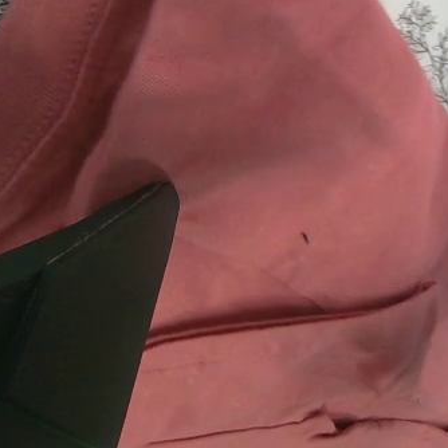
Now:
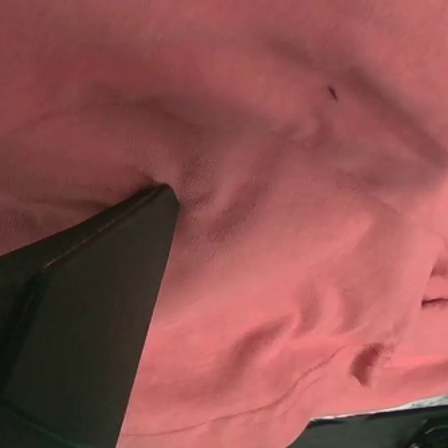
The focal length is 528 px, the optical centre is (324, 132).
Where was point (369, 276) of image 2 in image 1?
[306, 389]
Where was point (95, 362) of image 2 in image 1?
on the gripper
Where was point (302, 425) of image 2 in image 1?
out of view
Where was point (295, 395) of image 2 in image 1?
out of view
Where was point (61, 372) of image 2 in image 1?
on the gripper
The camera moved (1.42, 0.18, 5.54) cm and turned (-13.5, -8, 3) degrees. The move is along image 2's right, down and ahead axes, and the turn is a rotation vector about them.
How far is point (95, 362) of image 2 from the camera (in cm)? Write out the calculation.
Same point in image 1: it moves with the camera, so can't triangulate
Estimated depth ≈ 10.1 cm
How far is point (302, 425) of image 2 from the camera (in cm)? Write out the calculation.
Same point in image 1: out of view, so can't triangulate
Estimated depth ≈ 27.4 cm
